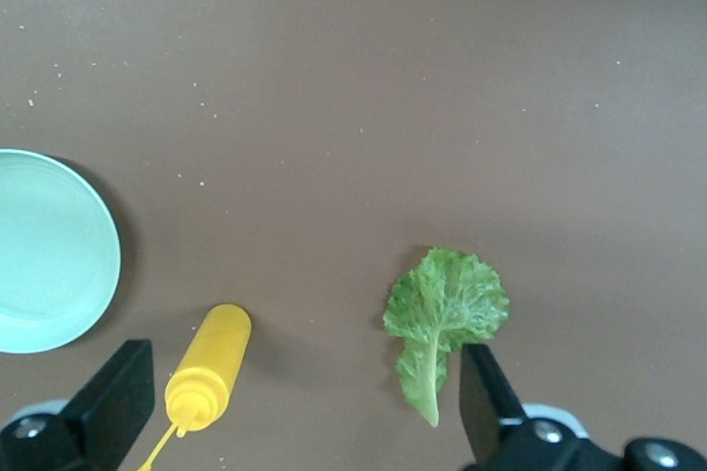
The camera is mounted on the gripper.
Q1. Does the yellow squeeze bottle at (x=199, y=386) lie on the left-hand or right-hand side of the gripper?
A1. Left

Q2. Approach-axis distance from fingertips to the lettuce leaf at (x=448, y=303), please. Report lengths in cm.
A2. Approximately 33.9 cm

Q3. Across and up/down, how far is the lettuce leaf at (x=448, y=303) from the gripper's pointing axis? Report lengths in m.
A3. Right: 0.115 m and down: 0.117 m

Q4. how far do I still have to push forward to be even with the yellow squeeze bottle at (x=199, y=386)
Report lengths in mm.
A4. Approximately 208 mm

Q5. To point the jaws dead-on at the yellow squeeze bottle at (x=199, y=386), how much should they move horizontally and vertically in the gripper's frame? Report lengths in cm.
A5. Left: 9.5 cm and down: 12.9 cm

